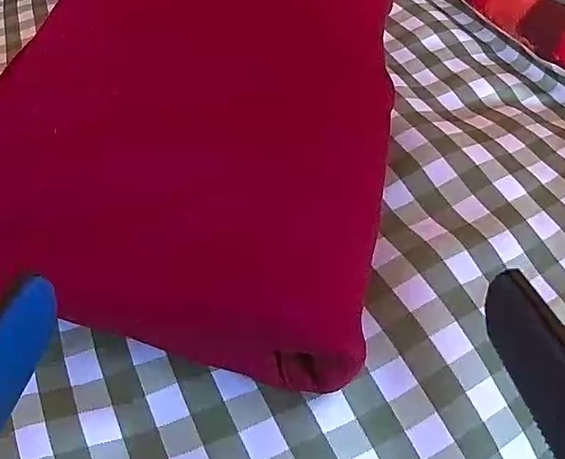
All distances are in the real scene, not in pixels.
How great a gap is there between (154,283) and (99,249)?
0.026 m

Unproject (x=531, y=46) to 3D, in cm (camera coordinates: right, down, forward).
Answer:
(19.2, -13.2, 35.2)

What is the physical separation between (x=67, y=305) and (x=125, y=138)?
0.259 ft

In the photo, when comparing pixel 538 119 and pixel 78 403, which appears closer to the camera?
pixel 78 403

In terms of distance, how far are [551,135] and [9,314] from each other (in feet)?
1.021

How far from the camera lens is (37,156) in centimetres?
21.0

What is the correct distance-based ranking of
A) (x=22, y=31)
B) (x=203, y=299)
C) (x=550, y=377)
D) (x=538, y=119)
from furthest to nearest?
(x=22, y=31) → (x=538, y=119) → (x=203, y=299) → (x=550, y=377)

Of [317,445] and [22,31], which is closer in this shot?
[317,445]

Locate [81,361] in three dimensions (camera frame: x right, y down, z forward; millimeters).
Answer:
(-84, 59, 210)

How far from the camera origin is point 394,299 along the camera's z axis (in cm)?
22.7

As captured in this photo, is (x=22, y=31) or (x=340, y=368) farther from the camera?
(x=22, y=31)

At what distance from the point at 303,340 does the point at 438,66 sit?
26.8 cm

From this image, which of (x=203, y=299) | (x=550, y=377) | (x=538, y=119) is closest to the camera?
(x=550, y=377)

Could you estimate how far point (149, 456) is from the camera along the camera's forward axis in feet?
0.617

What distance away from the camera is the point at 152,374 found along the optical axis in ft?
0.683

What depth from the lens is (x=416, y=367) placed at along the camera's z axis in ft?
0.684

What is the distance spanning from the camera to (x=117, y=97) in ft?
0.795

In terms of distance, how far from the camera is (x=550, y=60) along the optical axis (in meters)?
0.339

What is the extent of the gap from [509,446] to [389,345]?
69 millimetres

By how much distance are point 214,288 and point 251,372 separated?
40mm

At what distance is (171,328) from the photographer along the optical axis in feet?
0.608

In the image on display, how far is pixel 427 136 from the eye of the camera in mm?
294

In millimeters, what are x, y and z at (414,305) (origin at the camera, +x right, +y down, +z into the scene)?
(57, 34, 224)
